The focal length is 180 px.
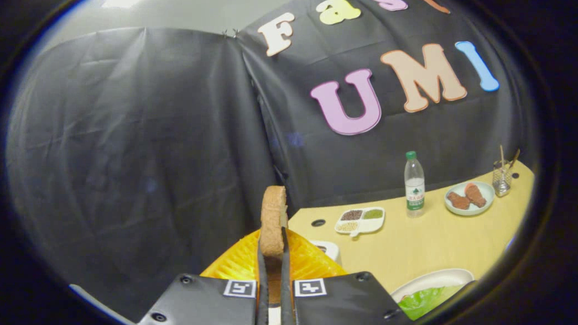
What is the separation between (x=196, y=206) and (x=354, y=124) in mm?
782

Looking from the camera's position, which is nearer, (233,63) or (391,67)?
(391,67)

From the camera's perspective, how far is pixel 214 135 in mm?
707

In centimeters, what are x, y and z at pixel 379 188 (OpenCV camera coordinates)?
(44.2, 14.5, 79.5)

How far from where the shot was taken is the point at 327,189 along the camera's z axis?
0.928m

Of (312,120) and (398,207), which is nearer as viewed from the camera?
(398,207)

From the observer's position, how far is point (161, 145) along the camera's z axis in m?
0.518

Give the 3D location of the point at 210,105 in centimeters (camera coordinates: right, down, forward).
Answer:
(-34.5, -29.3, 71.6)

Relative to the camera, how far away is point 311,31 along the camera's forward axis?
2.370ft

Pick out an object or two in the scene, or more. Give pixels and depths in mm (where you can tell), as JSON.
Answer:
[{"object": "tan table", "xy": [415, 242], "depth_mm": 342}, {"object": "white plate", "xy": [437, 277]}, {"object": "green cap", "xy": [412, 155], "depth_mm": 433}, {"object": "yellow-orange ribbed tray", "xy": [235, 265], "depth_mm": 80}, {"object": "green leafy sheet", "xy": [424, 300]}]

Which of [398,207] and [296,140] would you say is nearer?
[398,207]

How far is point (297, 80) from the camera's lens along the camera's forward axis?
872mm

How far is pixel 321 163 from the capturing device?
918 mm

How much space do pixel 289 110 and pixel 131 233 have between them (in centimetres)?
94.7

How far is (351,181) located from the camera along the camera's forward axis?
861mm

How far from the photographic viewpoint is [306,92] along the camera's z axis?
869 millimetres

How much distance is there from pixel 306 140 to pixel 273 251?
862 mm

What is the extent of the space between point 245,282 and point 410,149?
2.762 feet
